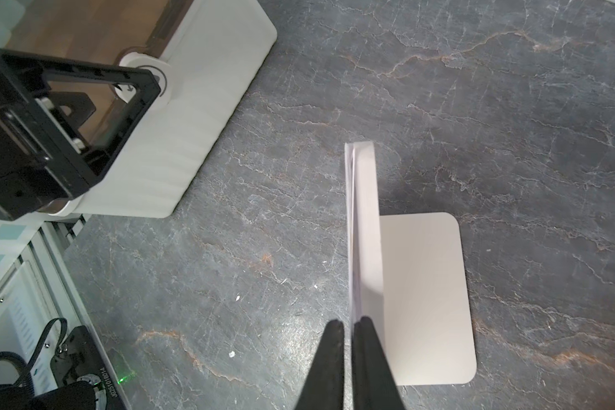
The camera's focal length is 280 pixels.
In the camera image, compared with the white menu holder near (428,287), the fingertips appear lower.
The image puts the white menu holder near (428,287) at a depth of 28.8 cm.
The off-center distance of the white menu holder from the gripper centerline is 8.1 cm right.
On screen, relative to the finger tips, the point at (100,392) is lower.
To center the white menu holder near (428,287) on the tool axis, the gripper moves 8.1 cm right and 13.0 cm down.
